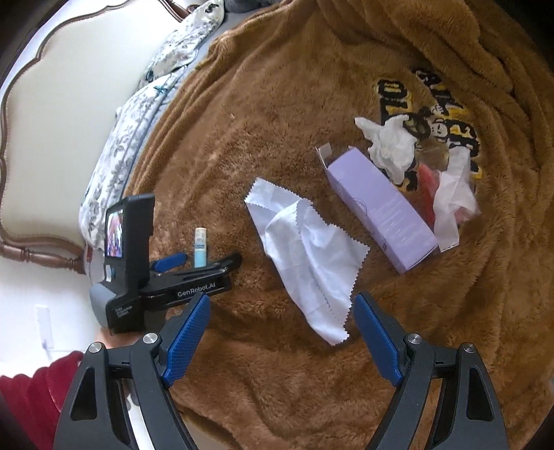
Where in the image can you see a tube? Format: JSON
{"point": [200, 248]}

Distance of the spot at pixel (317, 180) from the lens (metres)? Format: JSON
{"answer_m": 0.225}

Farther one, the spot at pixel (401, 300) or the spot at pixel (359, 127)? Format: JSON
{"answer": "spot at pixel (359, 127)"}

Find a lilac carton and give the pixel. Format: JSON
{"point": [381, 209]}

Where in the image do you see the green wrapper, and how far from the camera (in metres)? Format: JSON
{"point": null, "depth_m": null}

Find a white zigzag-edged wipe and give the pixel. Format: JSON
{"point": [306, 252]}

